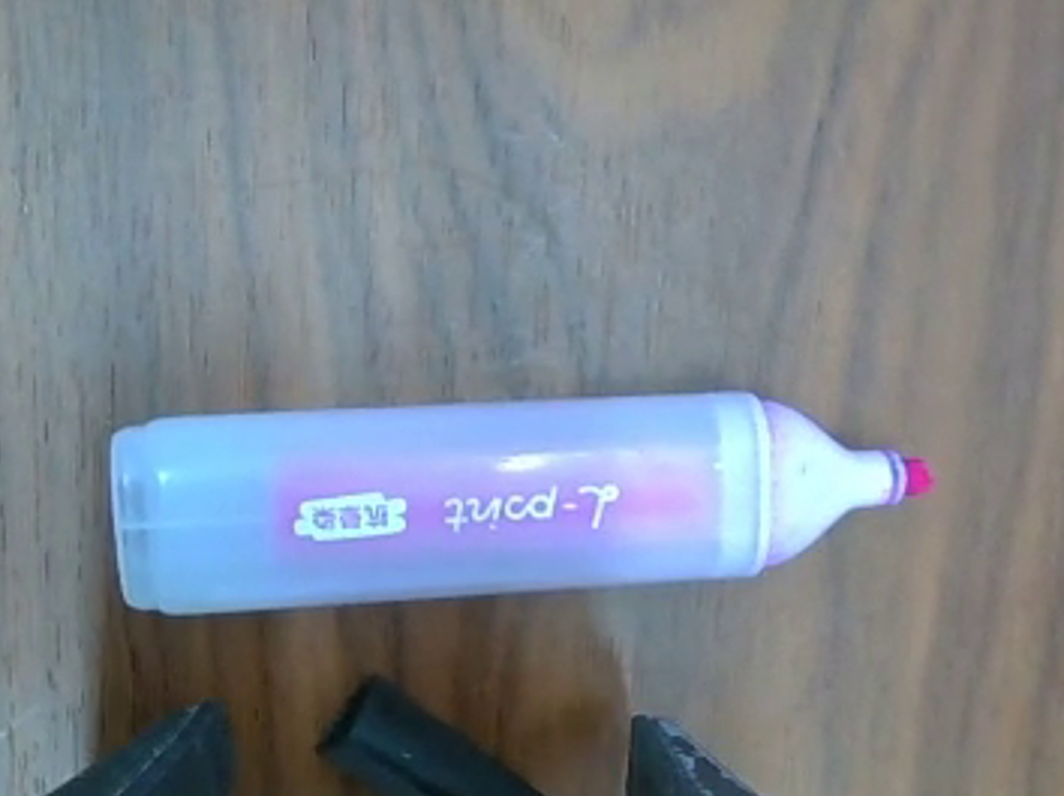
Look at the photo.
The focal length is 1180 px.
> Scanned at equal distance, which of the black cap near (416,761) or the pink pen near (362,506) would fill more pixels of a time-of-flight sensor's image?
the pink pen
> Suppose the robot wants the pink pen near (362,506) to leave its view as fast as possible. Should it rotate the camera left or right?
right
> Suppose the pink pen near (362,506) gets the label 'larger item' and the black cap near (416,761) gets 'smaller item'. Is that labeling mistaken?
no
